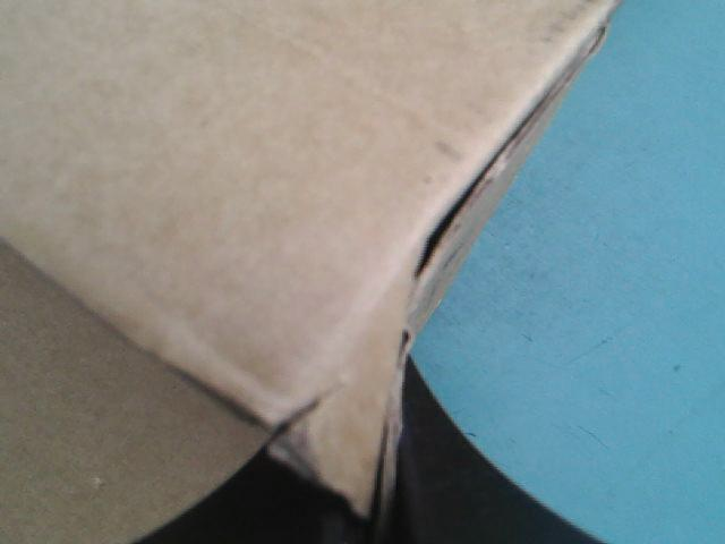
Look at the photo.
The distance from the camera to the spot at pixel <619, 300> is 289 millimeters.
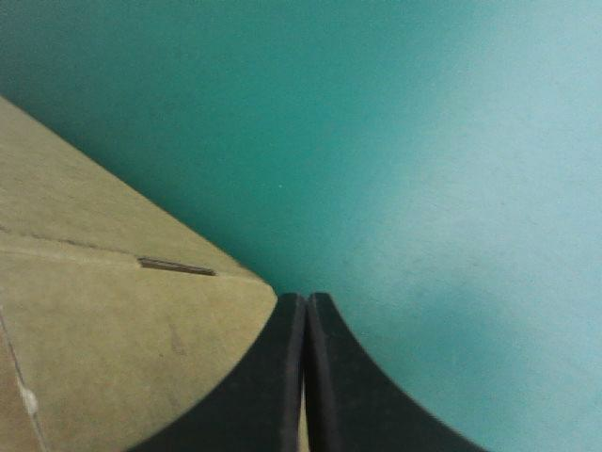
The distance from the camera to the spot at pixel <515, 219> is 271 millimeters.
